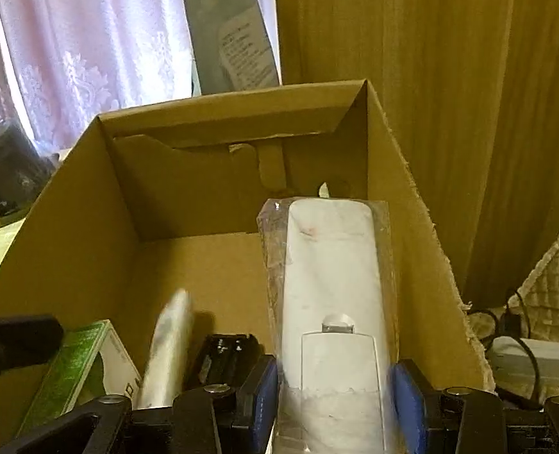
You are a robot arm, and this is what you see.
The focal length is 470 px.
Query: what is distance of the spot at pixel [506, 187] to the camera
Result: 27.4 inches
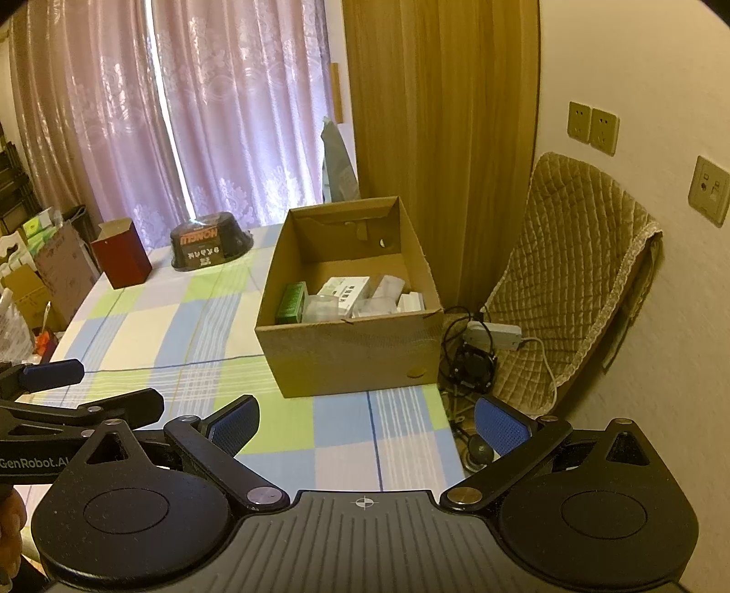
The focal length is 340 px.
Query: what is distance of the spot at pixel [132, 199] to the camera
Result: 56.0 inches
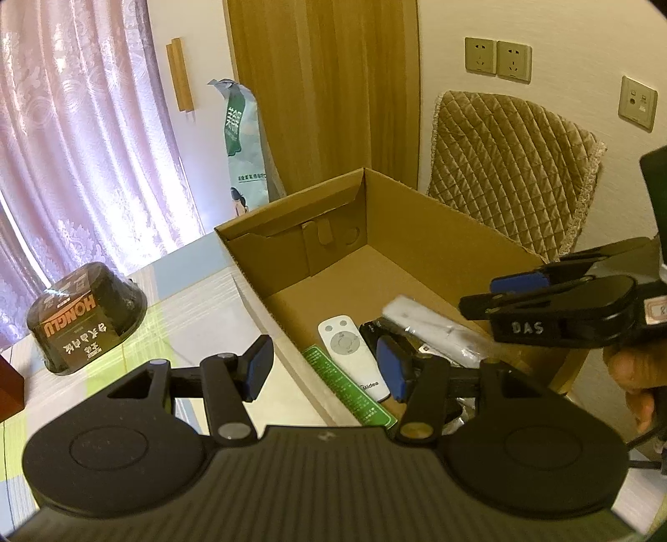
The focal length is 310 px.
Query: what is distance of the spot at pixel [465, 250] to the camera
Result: 12.0 inches
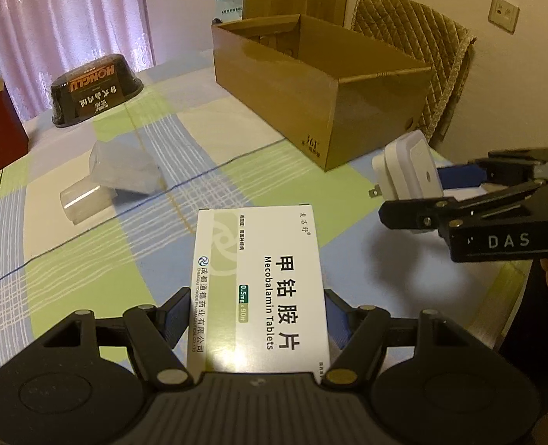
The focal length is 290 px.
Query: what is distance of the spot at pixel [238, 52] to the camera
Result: 15.6 inches
